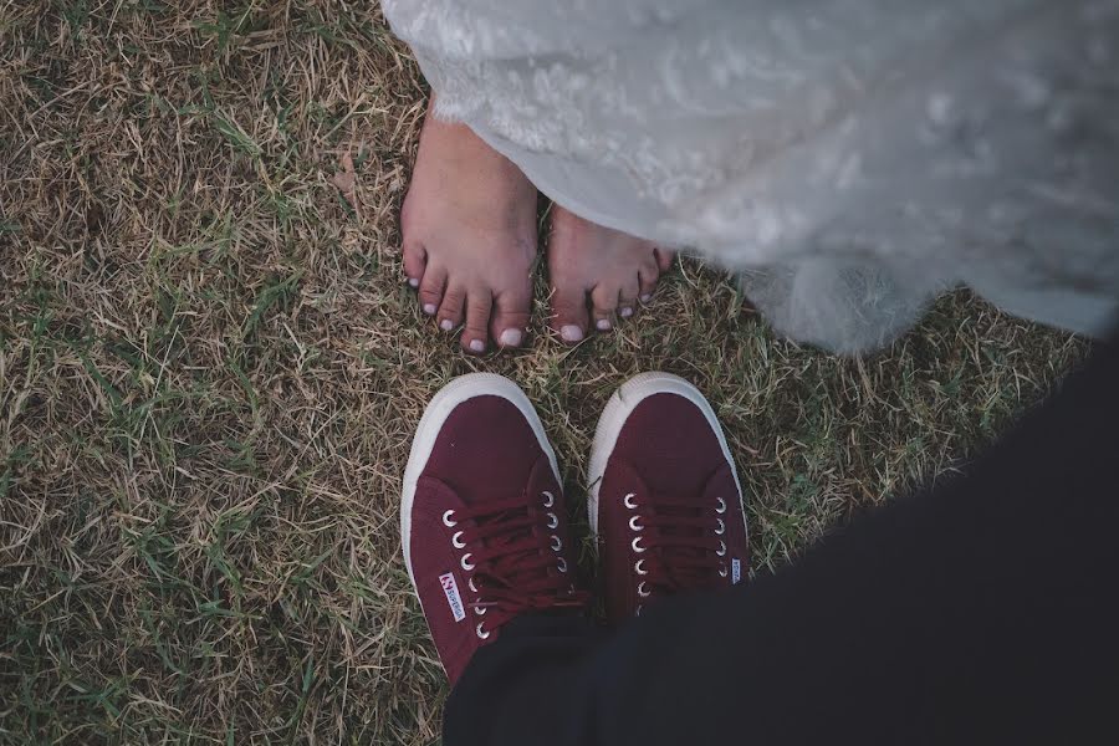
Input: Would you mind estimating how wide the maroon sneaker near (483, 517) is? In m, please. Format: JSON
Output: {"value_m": 0.112}
